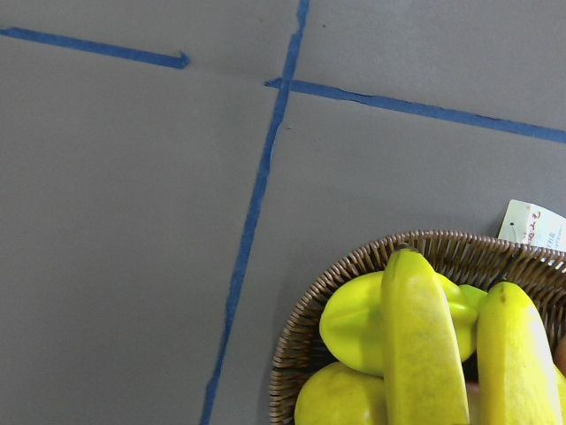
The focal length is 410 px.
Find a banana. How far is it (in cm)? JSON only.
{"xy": [425, 385], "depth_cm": 20.8}
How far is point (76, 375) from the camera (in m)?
0.33
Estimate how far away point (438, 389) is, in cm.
20.7
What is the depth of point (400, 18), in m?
0.35
